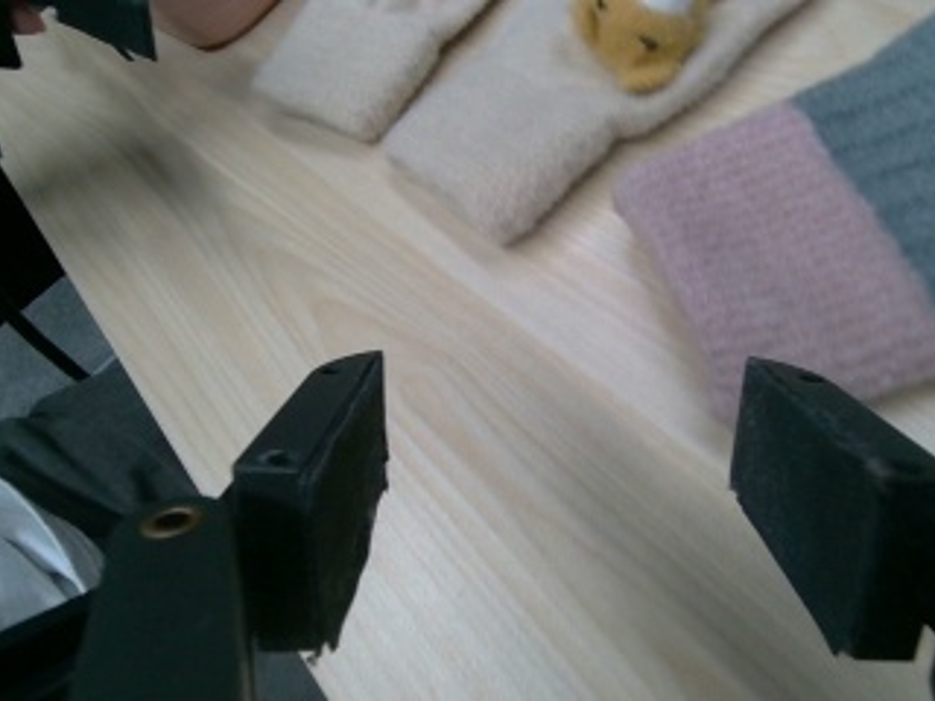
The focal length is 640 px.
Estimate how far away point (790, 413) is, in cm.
8.5
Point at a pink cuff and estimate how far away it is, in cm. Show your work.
Position in the image: (802, 249)
Edges: (688, 317), (881, 226)
Size in pixels = √((881 - 688)² + (317 - 226)²) = 213 px
Physical size ≈ 5.0 cm
Distance = focal length × physical size / size in pixels = 640 × 5.0 / 213 = 15.0 cm
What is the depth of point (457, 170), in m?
0.217
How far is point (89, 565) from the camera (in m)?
0.303
